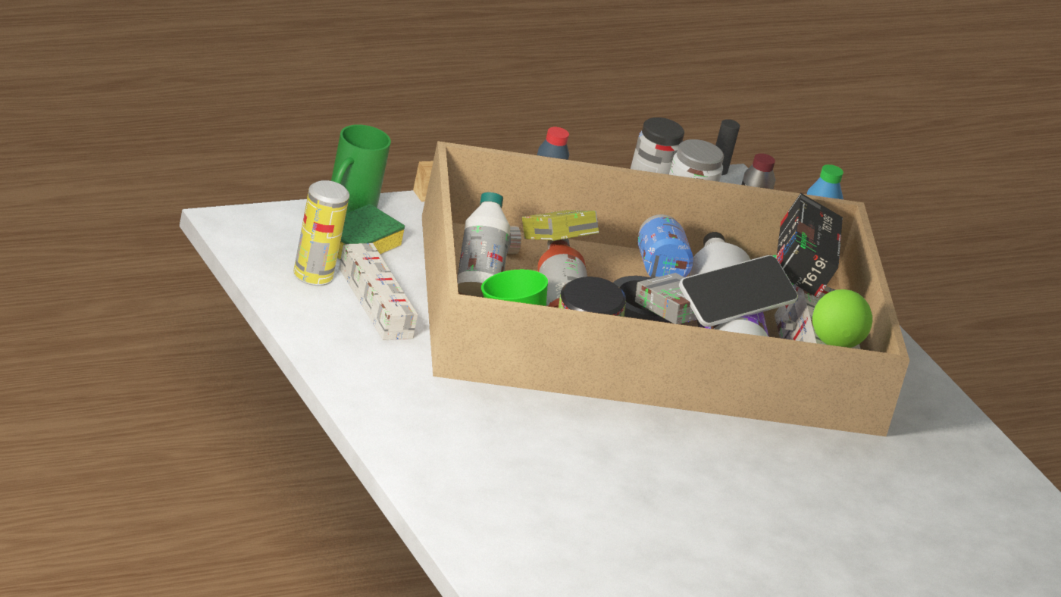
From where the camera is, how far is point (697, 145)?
4.679 metres

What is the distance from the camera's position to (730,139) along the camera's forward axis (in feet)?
15.890

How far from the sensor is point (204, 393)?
5.359 m

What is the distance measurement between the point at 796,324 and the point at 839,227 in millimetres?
185

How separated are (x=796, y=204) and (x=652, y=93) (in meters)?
2.021

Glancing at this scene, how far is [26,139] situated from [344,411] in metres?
1.937

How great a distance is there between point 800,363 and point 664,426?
19.4 centimetres

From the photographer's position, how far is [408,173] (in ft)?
20.009

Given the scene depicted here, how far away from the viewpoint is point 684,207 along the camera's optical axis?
4608 millimetres

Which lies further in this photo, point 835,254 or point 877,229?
point 877,229

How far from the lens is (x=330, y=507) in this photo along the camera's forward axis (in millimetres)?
5163

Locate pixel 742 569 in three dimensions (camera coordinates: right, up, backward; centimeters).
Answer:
(25.5, -32.7, -403.7)

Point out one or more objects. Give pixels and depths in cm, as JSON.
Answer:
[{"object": "can", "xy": [593, 296], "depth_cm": 431.0}]

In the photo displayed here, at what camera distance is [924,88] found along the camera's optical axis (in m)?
6.822

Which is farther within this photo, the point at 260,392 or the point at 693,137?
the point at 693,137

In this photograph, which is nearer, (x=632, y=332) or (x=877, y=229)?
(x=632, y=332)

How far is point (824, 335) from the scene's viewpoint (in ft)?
14.201

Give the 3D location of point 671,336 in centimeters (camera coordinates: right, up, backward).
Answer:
(17.8, -4.8, -425.3)
